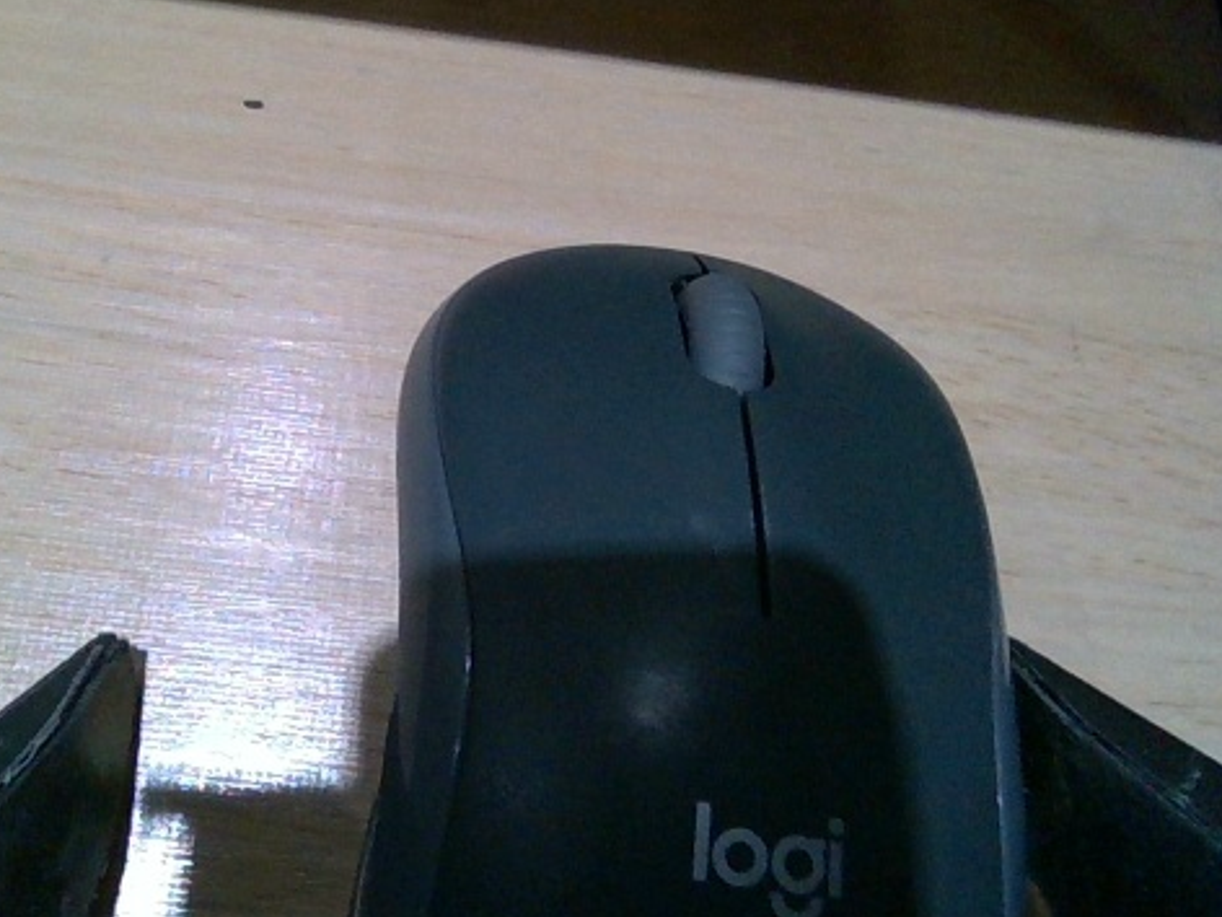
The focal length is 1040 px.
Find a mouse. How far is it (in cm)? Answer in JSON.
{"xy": [700, 799], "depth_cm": 7.5}
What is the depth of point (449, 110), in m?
0.139
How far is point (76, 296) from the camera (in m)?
0.125
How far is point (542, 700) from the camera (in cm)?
7.8
